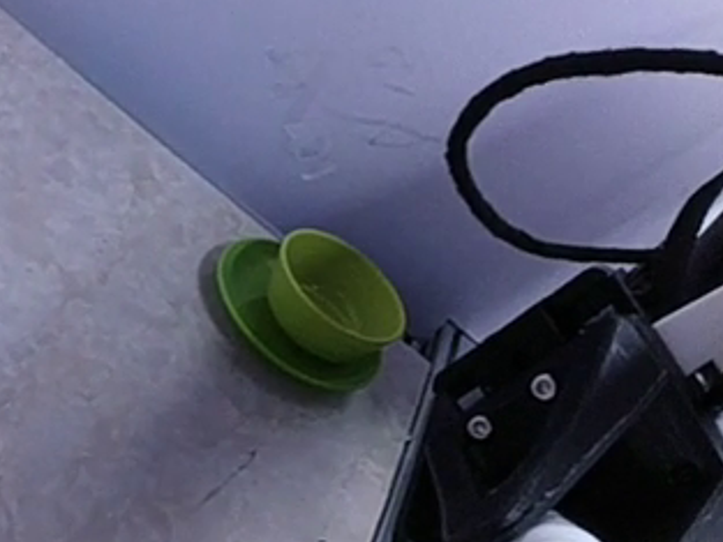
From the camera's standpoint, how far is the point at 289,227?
807 mm

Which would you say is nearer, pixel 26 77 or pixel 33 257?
pixel 33 257

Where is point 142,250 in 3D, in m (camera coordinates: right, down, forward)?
(-0.159, -0.015, 0.580)

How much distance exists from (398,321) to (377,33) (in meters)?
0.267

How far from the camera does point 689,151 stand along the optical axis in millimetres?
689

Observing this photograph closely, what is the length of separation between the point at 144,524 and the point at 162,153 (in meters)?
0.372

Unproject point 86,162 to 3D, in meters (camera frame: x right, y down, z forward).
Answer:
(-0.215, -0.084, 0.611)

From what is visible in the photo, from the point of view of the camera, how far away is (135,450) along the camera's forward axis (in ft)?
1.465

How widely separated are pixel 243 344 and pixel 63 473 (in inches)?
7.88

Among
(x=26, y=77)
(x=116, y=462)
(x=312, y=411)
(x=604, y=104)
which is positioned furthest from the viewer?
(x=604, y=104)

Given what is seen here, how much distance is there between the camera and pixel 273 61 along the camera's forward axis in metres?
0.743

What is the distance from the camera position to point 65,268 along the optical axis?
513 millimetres

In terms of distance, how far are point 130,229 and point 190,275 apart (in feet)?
0.186

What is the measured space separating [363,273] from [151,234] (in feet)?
0.560

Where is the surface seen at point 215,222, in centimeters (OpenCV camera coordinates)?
(-12.1, -4.0, 67.0)

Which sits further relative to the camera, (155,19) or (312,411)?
(155,19)

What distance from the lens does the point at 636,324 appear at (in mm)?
203

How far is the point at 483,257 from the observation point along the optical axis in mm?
774

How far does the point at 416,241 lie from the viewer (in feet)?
2.568

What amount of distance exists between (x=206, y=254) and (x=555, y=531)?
0.515m

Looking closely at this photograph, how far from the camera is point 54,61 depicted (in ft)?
2.250

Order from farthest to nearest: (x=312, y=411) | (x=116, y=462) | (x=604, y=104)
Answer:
1. (x=604, y=104)
2. (x=312, y=411)
3. (x=116, y=462)
